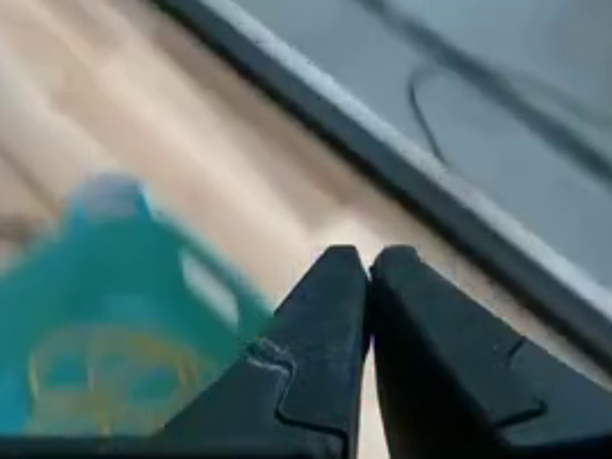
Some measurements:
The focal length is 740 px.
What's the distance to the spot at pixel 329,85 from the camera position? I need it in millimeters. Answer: 428 mm, roughly.
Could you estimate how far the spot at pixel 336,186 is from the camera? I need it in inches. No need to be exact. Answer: Roughly 16 in.
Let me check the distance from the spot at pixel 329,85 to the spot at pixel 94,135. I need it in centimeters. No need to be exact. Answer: That's roughly 14 cm.
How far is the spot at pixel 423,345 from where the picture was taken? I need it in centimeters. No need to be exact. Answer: Somewhere near 8 cm.
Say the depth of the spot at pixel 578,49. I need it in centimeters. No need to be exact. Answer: Somewhere near 189 cm.
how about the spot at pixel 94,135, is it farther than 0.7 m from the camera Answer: nope
